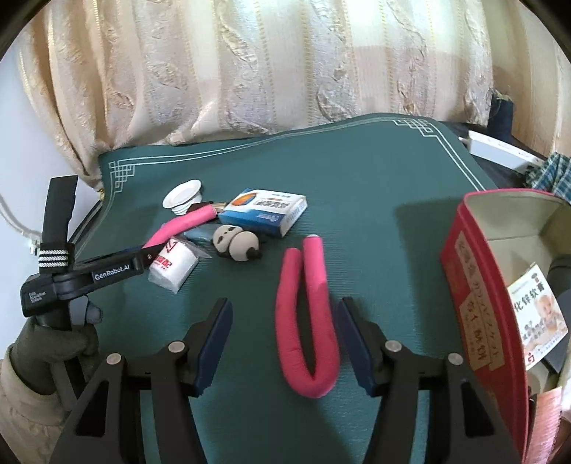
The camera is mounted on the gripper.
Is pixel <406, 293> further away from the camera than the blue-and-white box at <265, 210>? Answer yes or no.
no
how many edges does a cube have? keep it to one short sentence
a cube has 12 edges.
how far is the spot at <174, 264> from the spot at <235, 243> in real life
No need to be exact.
62 millimetres
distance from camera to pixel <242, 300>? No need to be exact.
179 millimetres
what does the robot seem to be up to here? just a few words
sorting or tidying small items on a table
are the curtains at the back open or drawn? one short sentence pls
the curtains look drawn across the back.
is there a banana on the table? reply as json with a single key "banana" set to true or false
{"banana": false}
